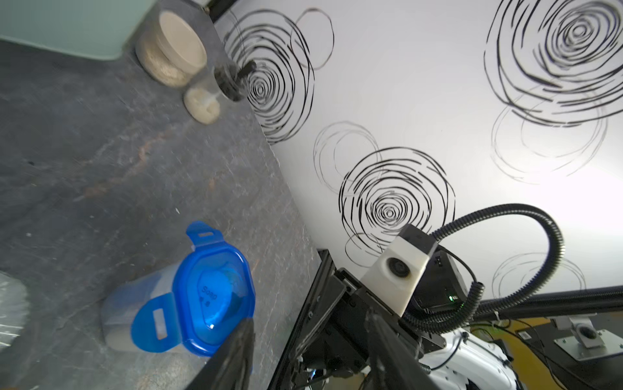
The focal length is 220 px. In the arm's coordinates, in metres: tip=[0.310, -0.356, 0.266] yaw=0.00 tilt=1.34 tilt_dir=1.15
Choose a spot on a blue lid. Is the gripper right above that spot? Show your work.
Blue lid: pixel (213, 283)
Going straight down, the gripper lands at: (156, 336)
Offset right in the image ≈ 0.029 m
Offset up in the image ≈ 0.038 m
Image right, in the arm's axes = (cos(yaw), sin(yaw)) = (cos(0.00), sin(0.00)) = (1.000, 0.000)
Image up, in the arm's axes = (-sin(yaw), cos(yaw)) = (0.000, 1.000)
Move = offset right × image right + offset up × image up = 0.029 × (1.000, 0.000) + 0.038 × (0.000, 1.000) = (0.029, 0.038) m
Target = tip + move = (0.310, -0.356) + (0.029, 0.038) = (0.339, -0.318) m
Distance to move = √(0.029² + 0.038²) = 0.048 m
Lined up (within 0.02 m)? 0.048 ≥ 0.02, so no
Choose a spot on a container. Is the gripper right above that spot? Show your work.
Container: pixel (169, 47)
Going straight down, the gripper lands at: (156, 336)
Offset right in the image ≈ -0.077 m (measured parallel to the ground, though from here the point appears right of the landing spot)
Offset up in the image ≈ 0.344 m
Image right, in the arm's axes = (cos(yaw), sin(yaw)) = (cos(0.00), sin(0.00)) = (1.000, 0.000)
Image up, in the arm's axes = (-sin(yaw), cos(yaw)) = (0.000, 1.000)
Move = offset right × image right + offset up × image up = -0.077 × (1.000, 0.000) + 0.344 × (0.000, 1.000) = (-0.077, 0.344) m
Target = tip + move = (0.310, -0.356) + (-0.077, 0.344) = (0.233, -0.012) m
Distance to move = √((-0.077)² + 0.344²) = 0.353 m
Lined up (within 0.02 m)? 0.353 ≥ 0.02, so no
